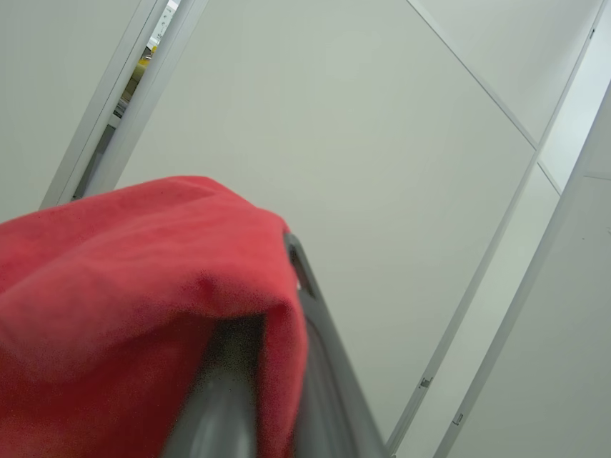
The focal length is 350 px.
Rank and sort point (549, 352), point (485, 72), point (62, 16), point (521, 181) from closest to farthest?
point (62, 16) → point (485, 72) → point (549, 352) → point (521, 181)

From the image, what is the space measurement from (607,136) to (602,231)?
259mm

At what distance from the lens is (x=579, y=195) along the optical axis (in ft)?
3.195

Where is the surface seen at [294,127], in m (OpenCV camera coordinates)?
(-0.024, -0.188, 0.647)

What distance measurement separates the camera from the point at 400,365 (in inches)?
41.02

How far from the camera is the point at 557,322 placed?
965mm

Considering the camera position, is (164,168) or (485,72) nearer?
(164,168)

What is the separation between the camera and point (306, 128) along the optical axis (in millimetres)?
661

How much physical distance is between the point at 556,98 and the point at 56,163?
1239mm

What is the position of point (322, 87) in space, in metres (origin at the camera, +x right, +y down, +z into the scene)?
(0.029, -0.264, 0.654)

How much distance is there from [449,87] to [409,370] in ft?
2.608

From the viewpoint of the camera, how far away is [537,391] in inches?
37.79

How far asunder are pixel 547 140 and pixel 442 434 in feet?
3.122

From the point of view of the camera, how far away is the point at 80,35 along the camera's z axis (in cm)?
43.7

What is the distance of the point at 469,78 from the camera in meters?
0.860

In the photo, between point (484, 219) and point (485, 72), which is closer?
point (485, 72)

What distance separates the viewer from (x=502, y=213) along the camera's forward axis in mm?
1105

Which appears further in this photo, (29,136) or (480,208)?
(480,208)

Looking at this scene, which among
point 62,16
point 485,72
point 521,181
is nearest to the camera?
point 62,16

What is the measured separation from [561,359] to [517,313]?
0.483ft

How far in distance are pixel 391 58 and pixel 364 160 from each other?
21.1 cm

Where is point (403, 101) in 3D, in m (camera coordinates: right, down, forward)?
(0.209, -0.275, 0.770)

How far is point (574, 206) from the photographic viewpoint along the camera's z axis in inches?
38.28
